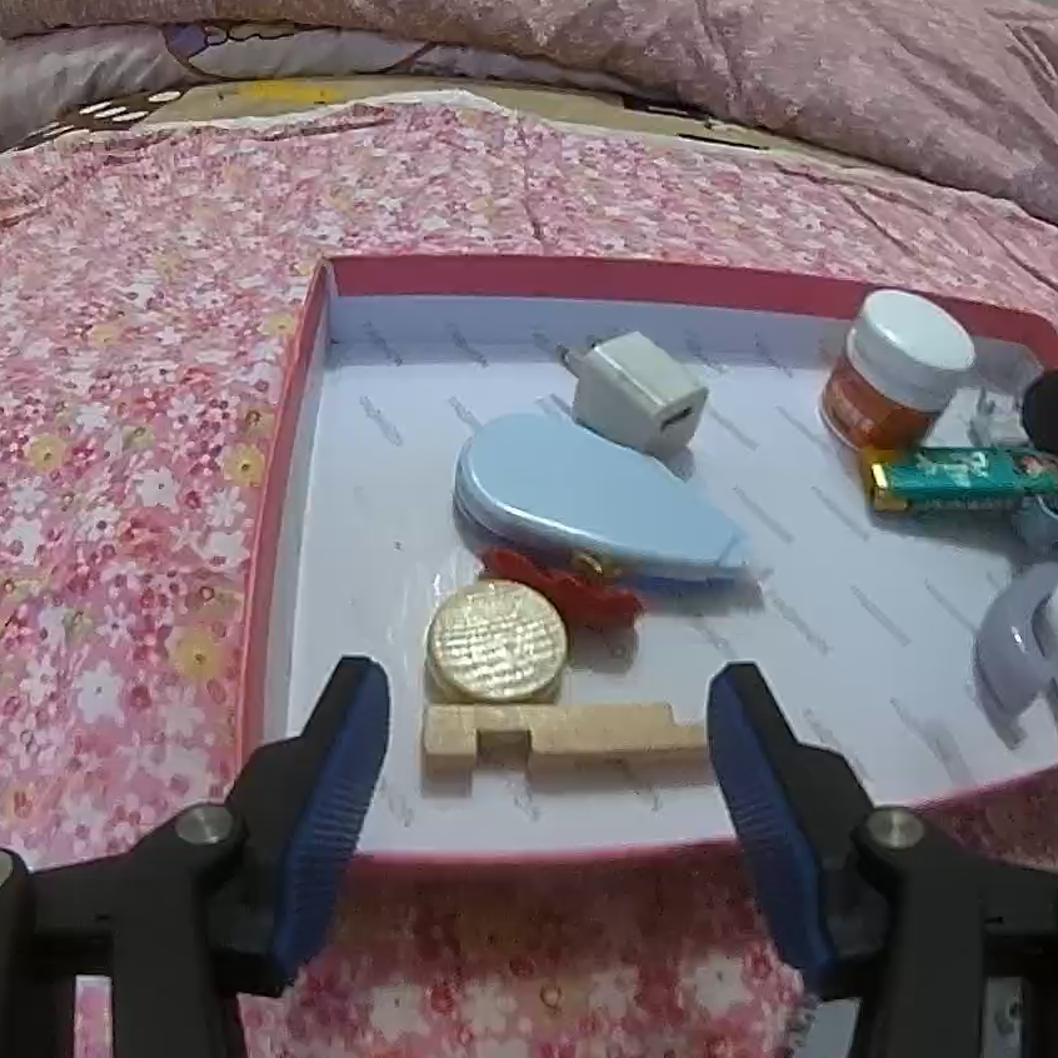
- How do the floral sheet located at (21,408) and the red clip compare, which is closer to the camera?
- The red clip.
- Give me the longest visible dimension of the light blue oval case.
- About 7.4 cm.
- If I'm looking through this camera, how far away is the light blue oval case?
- Around 19.2 cm.
